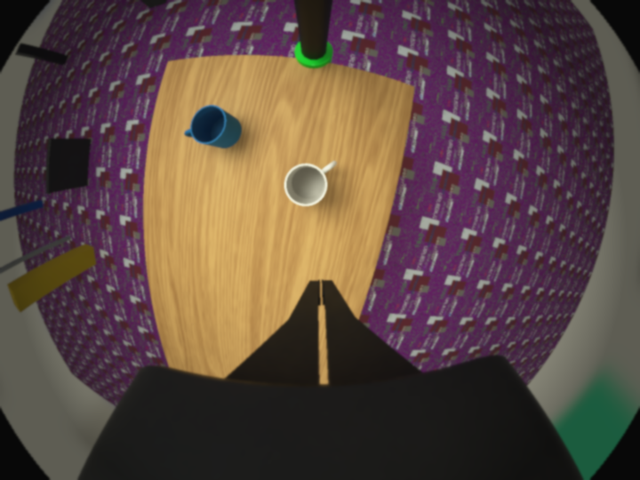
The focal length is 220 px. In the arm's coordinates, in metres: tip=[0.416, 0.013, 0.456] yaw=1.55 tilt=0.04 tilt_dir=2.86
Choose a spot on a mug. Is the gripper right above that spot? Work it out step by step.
Mug: at (307, 183)
Going straight down, the gripper lands at: (316, 203)
Offset right in the image ≈ -0.021 m
Offset up in the image ≈ 0.048 m
Image right, in the arm's axes = (cos(yaw), sin(yaw)) = (cos(1.55), sin(1.55)) = (0.021, 1.000)
Image up, in the arm's axes = (-sin(yaw), cos(yaw)) = (-1.000, 0.021)
Move = offset right · image right + offset up · image up = -0.021 · (0.021, 1.000) + 0.048 · (-1.000, 0.021) = (-0.048, -0.020) m
Target = tip + move = (0.416, 0.013) + (-0.048, -0.020) = (0.368, -0.007) m
Length of the move = √((-0.048)² + (-0.020)²) = 0.052 m
Lined up (within 0.02 m)? 0.052 ≥ 0.02, so no
